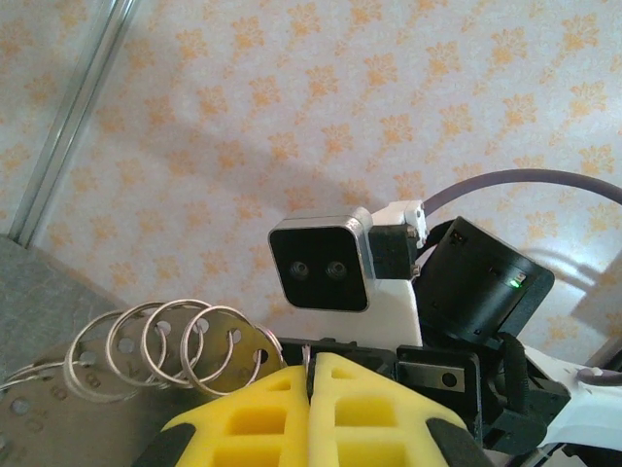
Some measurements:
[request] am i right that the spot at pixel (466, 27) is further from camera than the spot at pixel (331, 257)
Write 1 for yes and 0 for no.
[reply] 1
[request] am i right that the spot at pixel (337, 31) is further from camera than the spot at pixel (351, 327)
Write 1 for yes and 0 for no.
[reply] 1
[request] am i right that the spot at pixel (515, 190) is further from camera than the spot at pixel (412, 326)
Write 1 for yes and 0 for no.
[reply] 1
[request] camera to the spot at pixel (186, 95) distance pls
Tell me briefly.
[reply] It's 0.642 m away.
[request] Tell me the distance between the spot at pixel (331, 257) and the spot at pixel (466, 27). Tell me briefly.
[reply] About 0.567 m apart.
